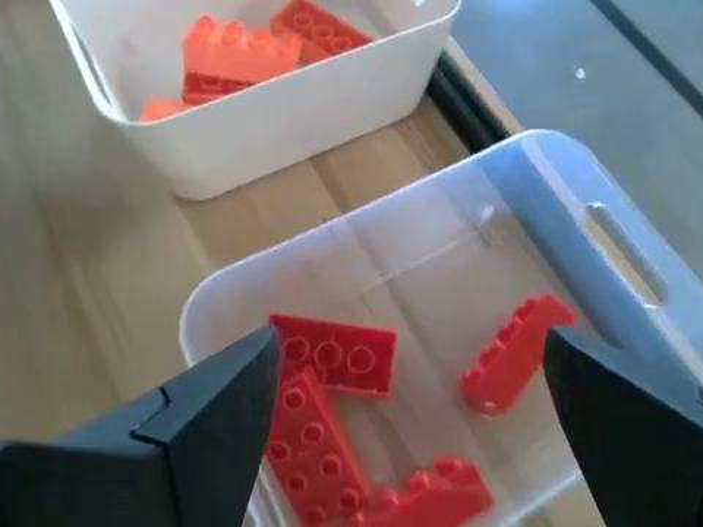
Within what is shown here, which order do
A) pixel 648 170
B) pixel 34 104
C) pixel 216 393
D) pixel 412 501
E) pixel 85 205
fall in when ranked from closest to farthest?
1. pixel 216 393
2. pixel 412 501
3. pixel 85 205
4. pixel 34 104
5. pixel 648 170

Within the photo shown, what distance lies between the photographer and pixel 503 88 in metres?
1.445

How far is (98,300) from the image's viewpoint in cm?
26.4

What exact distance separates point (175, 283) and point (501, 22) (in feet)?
5.386

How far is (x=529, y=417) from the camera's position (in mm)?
247

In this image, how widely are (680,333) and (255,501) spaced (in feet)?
0.714

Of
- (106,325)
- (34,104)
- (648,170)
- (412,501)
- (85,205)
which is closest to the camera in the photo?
(412,501)

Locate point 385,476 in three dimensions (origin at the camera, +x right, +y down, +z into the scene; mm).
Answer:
(17, 106, 235)

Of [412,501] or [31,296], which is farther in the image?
[31,296]

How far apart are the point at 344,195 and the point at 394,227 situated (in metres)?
0.038

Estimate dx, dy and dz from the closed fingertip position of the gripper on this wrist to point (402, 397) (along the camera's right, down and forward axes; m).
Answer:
(0.011, 0.052, 0.141)

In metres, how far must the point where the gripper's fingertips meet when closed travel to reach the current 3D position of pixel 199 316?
0.108

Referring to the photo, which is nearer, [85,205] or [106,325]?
[106,325]

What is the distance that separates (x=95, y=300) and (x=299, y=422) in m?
0.139

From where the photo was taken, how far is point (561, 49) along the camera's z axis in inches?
60.19

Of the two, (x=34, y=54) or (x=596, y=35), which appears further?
(x=596, y=35)

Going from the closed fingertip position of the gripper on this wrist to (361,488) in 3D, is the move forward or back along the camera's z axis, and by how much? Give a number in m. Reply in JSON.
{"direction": "forward", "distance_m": 0.094}

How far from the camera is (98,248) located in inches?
10.86

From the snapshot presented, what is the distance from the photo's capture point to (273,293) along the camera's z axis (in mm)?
270

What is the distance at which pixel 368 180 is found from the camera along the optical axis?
302 mm

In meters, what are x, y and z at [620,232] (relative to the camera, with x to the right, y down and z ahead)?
(0.134, -0.016, 0.229)

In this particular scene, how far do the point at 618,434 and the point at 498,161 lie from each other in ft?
0.587

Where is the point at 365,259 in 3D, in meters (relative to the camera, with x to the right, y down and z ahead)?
(0.009, -0.002, 0.279)

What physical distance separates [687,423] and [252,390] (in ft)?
0.227

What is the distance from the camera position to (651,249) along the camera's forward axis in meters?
0.213

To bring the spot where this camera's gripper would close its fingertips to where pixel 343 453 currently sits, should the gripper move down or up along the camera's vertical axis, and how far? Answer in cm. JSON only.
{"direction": "down", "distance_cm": 6.3}

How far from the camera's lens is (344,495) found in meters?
0.201
